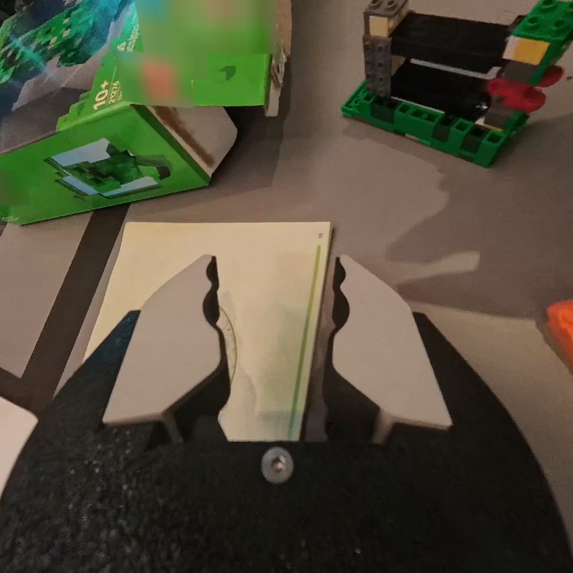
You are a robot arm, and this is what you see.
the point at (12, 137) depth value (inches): 7.0
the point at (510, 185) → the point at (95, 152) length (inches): 9.8
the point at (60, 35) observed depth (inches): 7.7
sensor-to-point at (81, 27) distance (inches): 7.4
